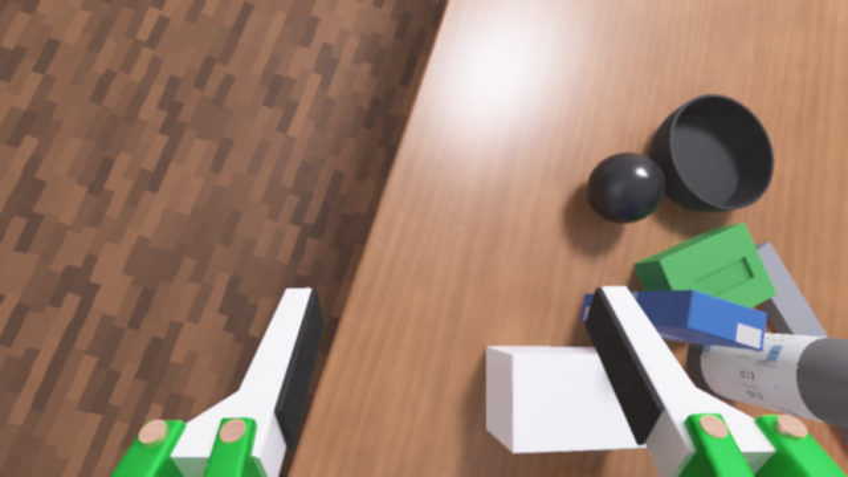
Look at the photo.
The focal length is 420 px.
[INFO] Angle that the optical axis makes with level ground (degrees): 77
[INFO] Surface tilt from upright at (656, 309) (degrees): 0
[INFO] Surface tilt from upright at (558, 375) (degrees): 90
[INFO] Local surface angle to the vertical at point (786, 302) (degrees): 90
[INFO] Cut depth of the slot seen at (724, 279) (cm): 0.4
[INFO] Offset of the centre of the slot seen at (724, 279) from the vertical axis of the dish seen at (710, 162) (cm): 10.9
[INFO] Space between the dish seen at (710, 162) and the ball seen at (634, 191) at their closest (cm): 2.2
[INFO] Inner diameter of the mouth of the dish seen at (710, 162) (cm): 9.7
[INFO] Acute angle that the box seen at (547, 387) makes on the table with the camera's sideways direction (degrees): 1
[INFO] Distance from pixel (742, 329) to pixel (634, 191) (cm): 11.3
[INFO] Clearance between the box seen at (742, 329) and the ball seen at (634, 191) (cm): 5.8
